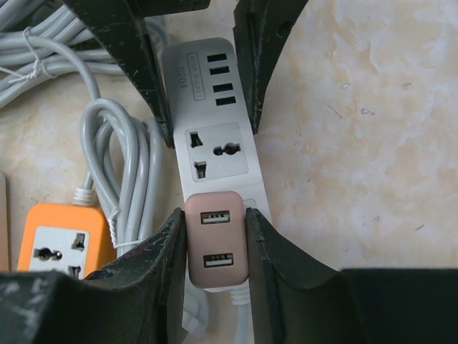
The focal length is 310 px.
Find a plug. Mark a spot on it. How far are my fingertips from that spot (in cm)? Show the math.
Where the fingertips would meet: pixel (221, 216), depth ≈ 14.9 cm
Plug: pixel (67, 246), depth ≈ 18.7 cm
Ahead = object depth - fingertip depth = 18.7 - 14.9 = 3.8 cm
Right of the fingertips ≈ -9.4 cm
Down from the fingertips ≈ 2.4 cm
Total distance = √(ahead² + right² + down²) = √(3.8² + (-9.4)² + 2.4²) = 10.4 cm
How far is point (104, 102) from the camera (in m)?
0.18
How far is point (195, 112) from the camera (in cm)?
19.4
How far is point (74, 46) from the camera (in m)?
0.23
